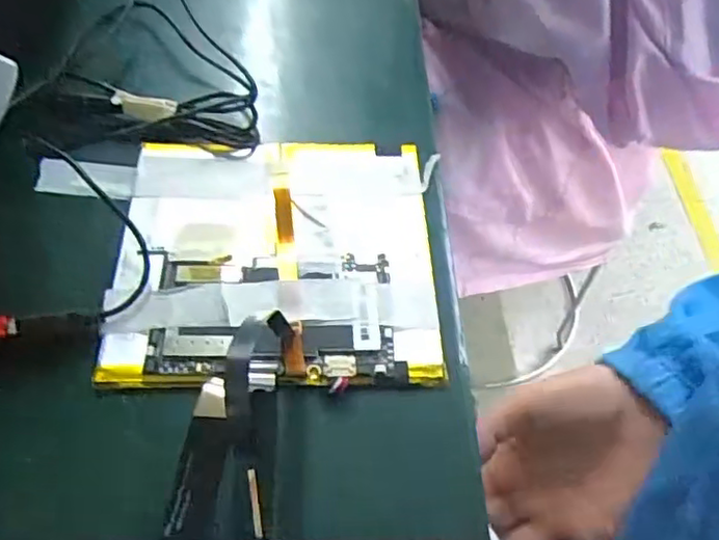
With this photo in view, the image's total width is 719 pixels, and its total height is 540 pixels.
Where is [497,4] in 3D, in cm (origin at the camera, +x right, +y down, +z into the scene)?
(9.8, -18.9, 48.2)

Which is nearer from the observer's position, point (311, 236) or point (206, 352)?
point (206, 352)

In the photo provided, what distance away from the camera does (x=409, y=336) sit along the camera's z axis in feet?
0.858

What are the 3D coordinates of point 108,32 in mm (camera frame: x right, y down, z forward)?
(-142, -135, 384)

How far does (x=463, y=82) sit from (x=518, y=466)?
36.2 centimetres

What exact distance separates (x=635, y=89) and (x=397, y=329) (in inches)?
12.66

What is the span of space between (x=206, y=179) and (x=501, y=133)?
36.4 centimetres

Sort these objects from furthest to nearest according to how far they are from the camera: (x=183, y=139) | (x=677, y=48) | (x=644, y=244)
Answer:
(x=644, y=244) → (x=677, y=48) → (x=183, y=139)

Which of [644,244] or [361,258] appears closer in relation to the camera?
[361,258]

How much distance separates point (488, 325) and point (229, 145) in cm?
88.6

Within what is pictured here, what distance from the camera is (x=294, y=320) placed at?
0.852 feet

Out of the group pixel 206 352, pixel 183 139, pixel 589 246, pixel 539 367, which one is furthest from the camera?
pixel 539 367

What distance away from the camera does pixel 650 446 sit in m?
0.289

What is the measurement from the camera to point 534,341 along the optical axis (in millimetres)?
1123

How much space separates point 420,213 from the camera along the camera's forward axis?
30.2 cm

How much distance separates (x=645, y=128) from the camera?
0.508 meters

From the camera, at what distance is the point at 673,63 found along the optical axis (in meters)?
0.450

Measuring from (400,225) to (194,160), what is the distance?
0.101m

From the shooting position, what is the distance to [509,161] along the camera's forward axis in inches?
24.26

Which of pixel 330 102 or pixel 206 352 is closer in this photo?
pixel 206 352

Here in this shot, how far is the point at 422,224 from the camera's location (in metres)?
0.298

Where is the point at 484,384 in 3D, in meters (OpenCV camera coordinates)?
(0.199, 0.183, 1.076)

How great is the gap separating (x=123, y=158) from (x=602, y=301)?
106.6 cm
